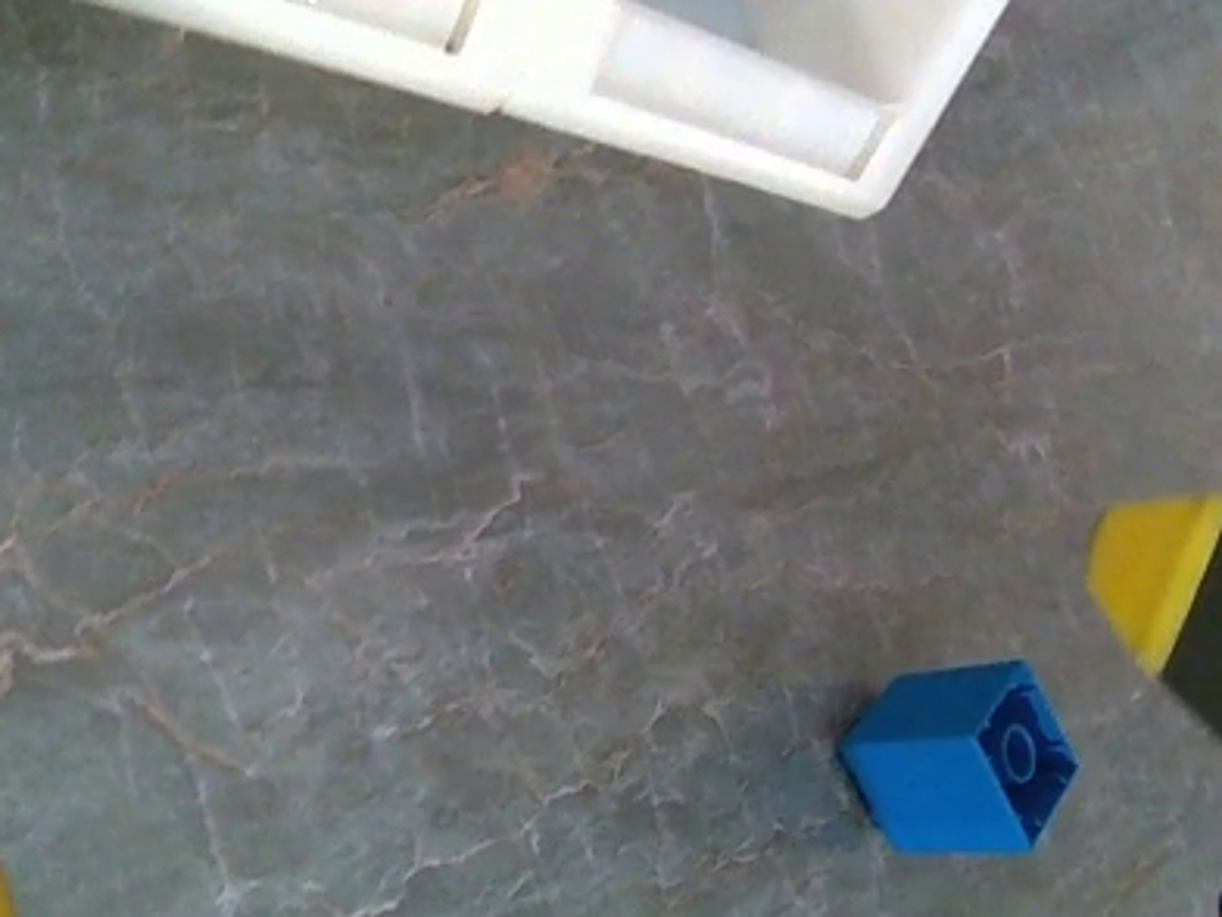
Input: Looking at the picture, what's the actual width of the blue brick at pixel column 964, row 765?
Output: Somewhere near 4.9 centimetres.
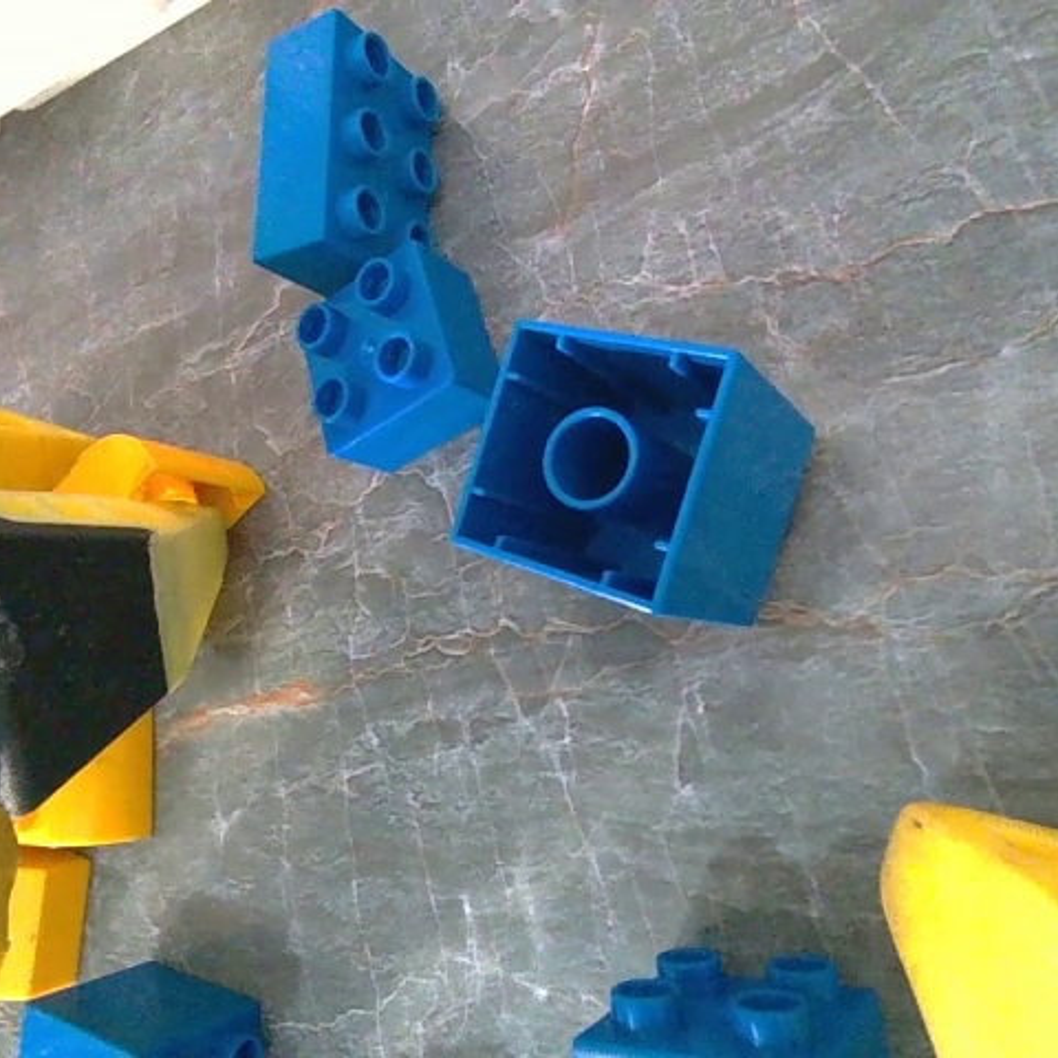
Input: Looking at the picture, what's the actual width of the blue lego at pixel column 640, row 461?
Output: Somewhere near 3.1 centimetres.
